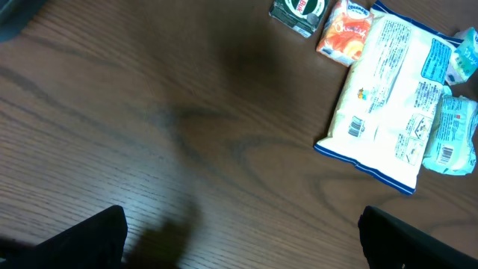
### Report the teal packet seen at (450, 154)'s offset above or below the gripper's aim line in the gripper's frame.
The gripper should go 8.5 cm down.

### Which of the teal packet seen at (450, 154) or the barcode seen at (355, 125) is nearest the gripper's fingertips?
Closest is the barcode.

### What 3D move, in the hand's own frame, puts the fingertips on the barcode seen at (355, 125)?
Move 14.1 cm right, 4.8 cm down and 20.0 cm forward.

